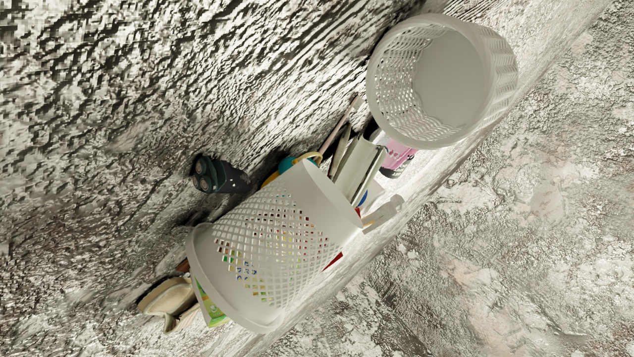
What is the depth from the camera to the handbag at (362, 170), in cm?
92.3
